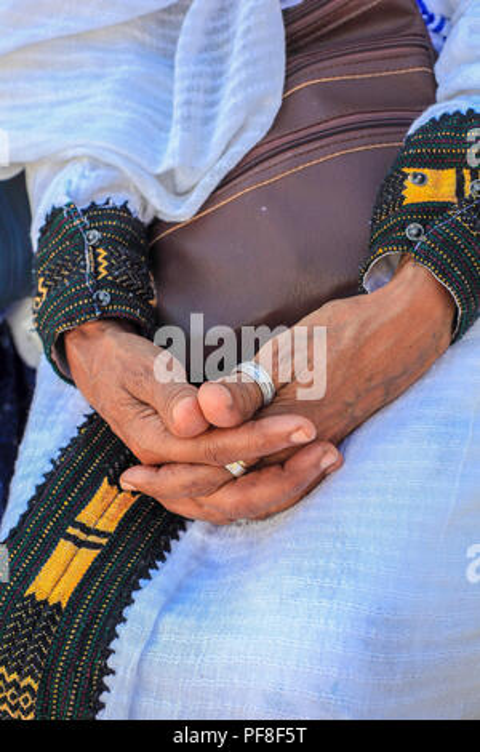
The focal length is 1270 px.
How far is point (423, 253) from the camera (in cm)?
63.3
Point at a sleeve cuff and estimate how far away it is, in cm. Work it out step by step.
Location: (90, 274)
Endpoints: (56, 372), (114, 205)
Size in the image = √((114 − 56)² + (372 − 205)²) = 177 px
Real size ≈ 9.5 cm
Distance = focal length × real size ÷ size in the image = 1270 × 9.5 ÷ 177 = 68.2 cm
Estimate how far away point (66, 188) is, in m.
0.707
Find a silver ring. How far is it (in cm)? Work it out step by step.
Location: (258, 380)
Endpoints: (245, 360), (274, 397)
Size in the image = √((274 − 245)² + (397 − 360)²) = 47 px
Real size ≈ 2.3 cm
Distance = focal length × real size ÷ size in the image = 1270 × 2.3 ÷ 47 = 62.1 cm
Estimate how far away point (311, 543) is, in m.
0.605
